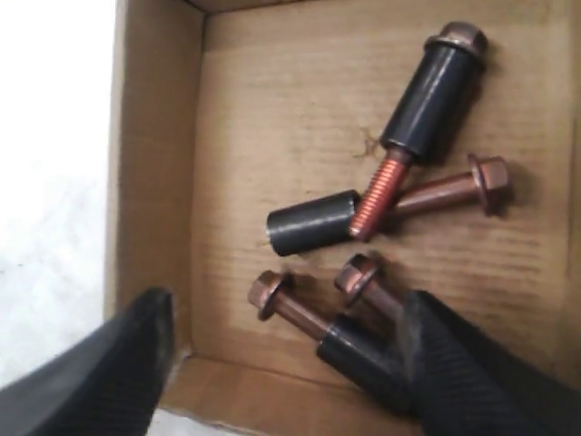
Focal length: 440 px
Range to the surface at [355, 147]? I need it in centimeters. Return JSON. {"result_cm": 17}
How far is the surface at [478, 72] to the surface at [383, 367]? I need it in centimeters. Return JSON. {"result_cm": 10}
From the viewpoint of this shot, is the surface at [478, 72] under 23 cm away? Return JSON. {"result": true}
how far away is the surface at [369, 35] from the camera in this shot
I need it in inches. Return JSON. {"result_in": 7}
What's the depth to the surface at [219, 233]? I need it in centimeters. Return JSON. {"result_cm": 19}
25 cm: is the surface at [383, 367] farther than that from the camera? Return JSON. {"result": false}
